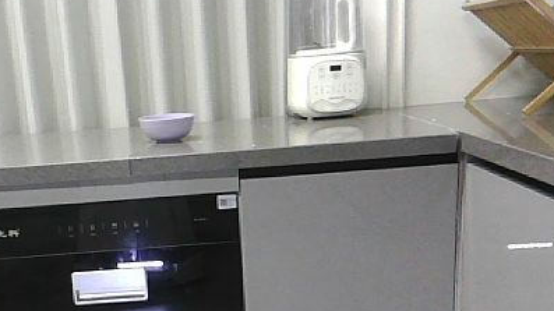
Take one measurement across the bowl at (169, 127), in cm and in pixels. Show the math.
True size ≈ 11.2 cm
Edges: (141, 127), (190, 127)
Apparent size = 190 − 141 = 49 px
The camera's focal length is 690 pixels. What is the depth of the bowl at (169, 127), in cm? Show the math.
Depth = focal length × true size / apparent size = 690 × 11.2 / 49 = 157.7 cm
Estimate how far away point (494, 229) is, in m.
1.298
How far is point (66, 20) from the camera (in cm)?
194.2
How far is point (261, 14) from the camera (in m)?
1.978
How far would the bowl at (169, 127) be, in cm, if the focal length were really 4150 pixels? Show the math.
Depth = focal length × true size / apparent size = 4150 × 11.2 / 49 = 948.6 cm
